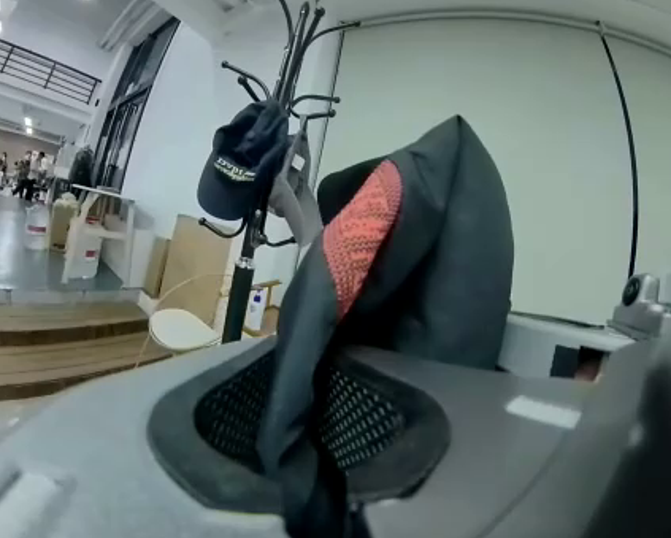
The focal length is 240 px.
A string stretched from the surface at column 110, row 132 to the surface at column 119, row 368 would measure 4.65 m.
A string stretched from the surface at column 202, row 92 to the surface at column 345, row 413 would measure 2.29 m.
A string stretched from the surface at column 278, row 224 to the surface at column 352, row 67 would measure 1.15 m.
Along the camera's viewing axis, the surface at column 352, row 67 is 1.23 m out.
